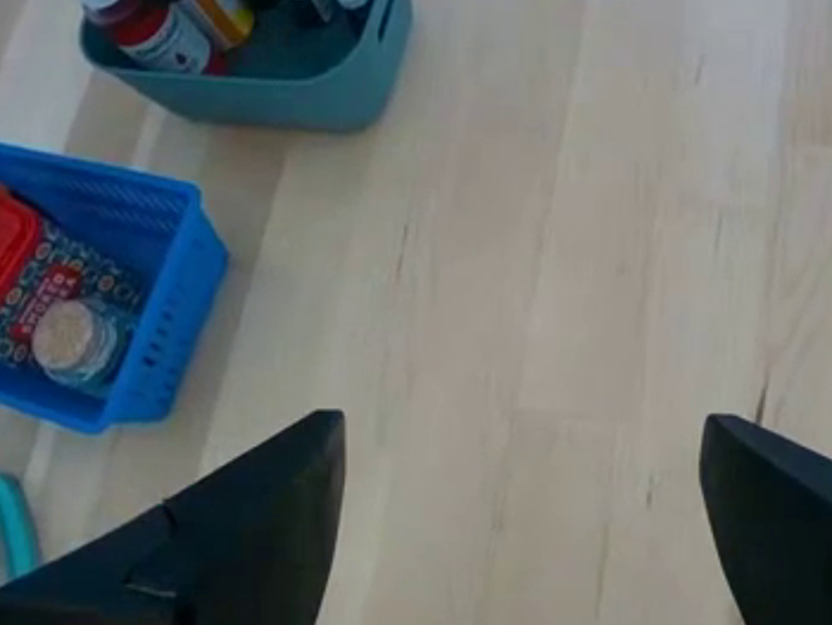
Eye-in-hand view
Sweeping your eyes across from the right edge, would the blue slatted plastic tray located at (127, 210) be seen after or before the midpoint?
After.
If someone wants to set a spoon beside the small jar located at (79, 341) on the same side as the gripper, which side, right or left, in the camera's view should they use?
Right.
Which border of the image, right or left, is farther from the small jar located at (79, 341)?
Right.
